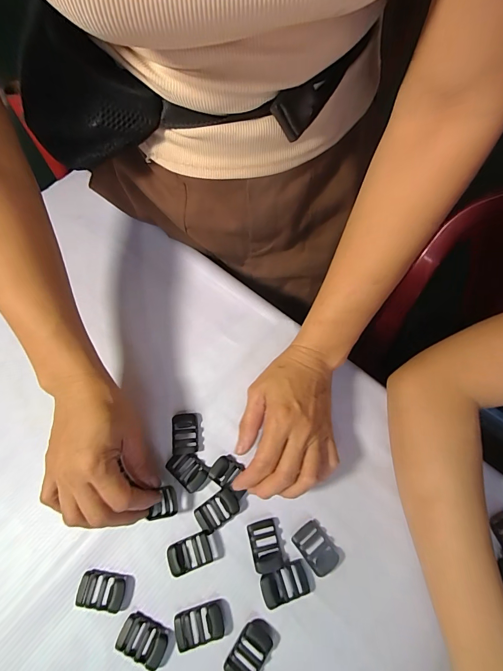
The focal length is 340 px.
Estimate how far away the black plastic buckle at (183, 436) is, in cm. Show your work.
Edge pixels: (185, 412), (185, 454)
True span ≈ 4.2 cm
Span in the image = 454 - 412 = 42 px
Distance = focal length × true span / span in the image = 340 × 4.2 / 42 = 34.0 cm
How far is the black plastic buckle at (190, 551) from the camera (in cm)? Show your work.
Edge pixels: (168, 563), (211, 544)
True span ≈ 4.1 cm
Span in the image = √((211 - 168)² + (563 - 544)²) = 47 px
Distance = focal length × true span / span in the image = 340 × 4.1 / 47 = 29.7 cm
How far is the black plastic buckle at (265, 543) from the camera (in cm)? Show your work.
Edge pixels: (260, 520), (271, 573)
True span ≈ 4.7 cm
Span in the image = √((271 - 260)² + (573 - 520)²) = 54 px
Distance = focal length × true span / span in the image = 340 × 4.7 / 54 = 29.6 cm
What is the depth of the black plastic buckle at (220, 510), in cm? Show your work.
Edge pixels: (199, 525), (237, 495)
True span ≈ 4.4 cm
Span in the image = √((237 - 199)² + (525 - 495)²) = 48 px
Distance = focal length × true span / span in the image = 340 × 4.4 / 48 = 31.2 cm
